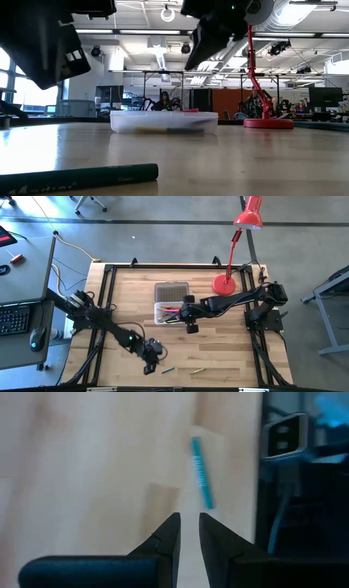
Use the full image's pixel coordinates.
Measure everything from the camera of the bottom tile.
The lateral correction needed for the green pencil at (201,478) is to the right.
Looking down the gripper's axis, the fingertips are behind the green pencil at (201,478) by 8 centimetres.
